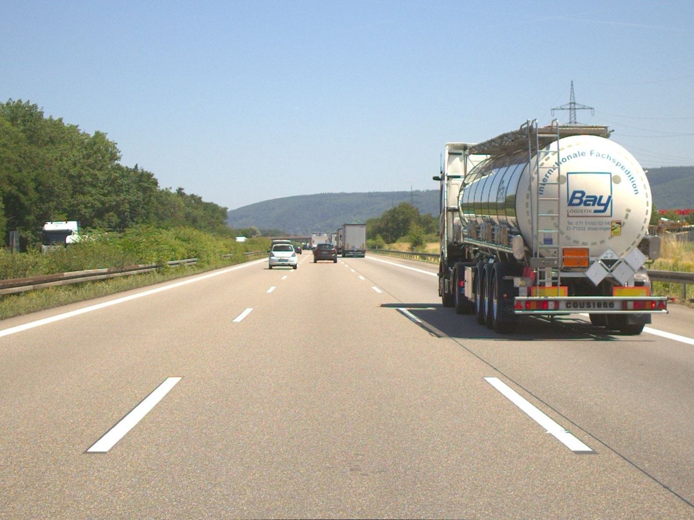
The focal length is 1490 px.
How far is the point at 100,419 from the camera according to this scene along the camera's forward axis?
12827 millimetres

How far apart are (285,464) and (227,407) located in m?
3.81

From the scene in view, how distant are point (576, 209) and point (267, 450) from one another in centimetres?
1217

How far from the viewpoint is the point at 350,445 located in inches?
440

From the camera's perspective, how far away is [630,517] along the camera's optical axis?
27.3 feet

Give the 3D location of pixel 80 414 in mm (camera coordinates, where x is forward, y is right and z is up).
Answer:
(13270, -2377, -1367)

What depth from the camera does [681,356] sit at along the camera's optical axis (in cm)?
2029

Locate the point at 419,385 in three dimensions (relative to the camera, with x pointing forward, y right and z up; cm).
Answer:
(1601, 78, -134)

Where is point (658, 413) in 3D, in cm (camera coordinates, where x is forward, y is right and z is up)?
(1339, 280, -138)

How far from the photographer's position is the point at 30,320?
28.0m

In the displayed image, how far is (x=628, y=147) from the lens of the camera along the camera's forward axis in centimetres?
2229

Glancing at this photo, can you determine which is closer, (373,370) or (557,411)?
(557,411)

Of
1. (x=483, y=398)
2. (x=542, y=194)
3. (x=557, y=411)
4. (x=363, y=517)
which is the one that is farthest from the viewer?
(x=542, y=194)

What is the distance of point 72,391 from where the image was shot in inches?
598

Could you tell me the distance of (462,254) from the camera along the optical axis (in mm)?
33588

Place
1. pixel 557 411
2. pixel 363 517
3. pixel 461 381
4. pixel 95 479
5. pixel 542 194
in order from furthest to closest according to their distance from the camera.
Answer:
pixel 542 194
pixel 461 381
pixel 557 411
pixel 95 479
pixel 363 517

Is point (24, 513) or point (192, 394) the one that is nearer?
point (24, 513)

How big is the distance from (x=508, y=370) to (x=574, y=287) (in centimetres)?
457

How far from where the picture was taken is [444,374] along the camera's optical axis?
56.7ft

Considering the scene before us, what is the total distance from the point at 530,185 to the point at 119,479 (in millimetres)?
15150

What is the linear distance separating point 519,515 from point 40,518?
2.69m

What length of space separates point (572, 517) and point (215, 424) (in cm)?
486

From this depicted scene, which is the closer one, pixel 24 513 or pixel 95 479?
pixel 24 513
